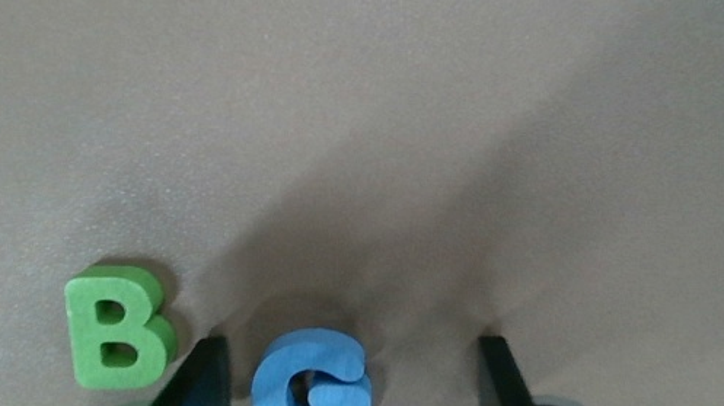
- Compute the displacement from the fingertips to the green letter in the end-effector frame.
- left by 6.1 centimeters; up by 1.0 centimeters; back by 1.2 centimeters
